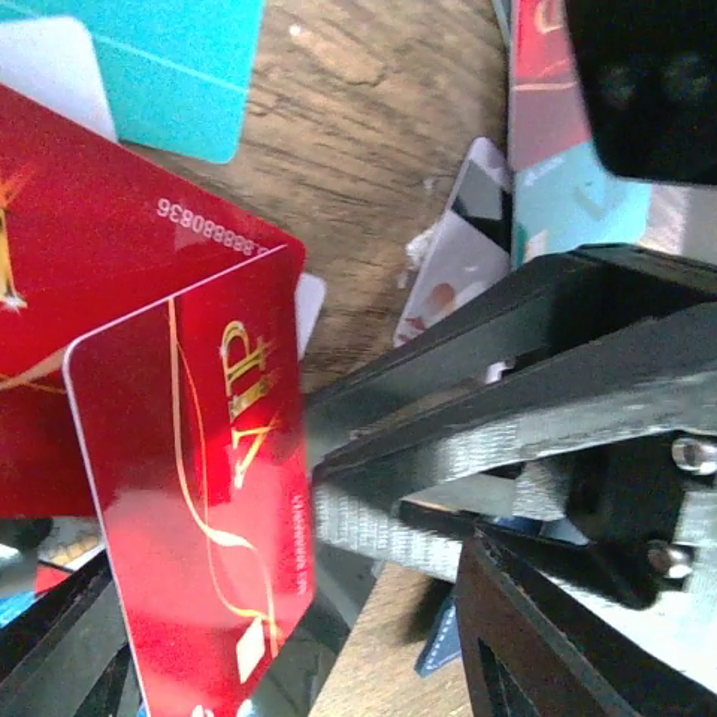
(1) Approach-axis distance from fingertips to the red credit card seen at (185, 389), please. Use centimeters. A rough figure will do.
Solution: 1
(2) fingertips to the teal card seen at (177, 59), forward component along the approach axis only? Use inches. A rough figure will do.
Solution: 1
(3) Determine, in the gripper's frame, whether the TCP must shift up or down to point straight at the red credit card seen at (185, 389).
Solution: up
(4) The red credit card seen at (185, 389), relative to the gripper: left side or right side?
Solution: left
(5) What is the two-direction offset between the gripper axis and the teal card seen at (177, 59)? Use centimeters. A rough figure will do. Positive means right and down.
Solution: [-2, -8]
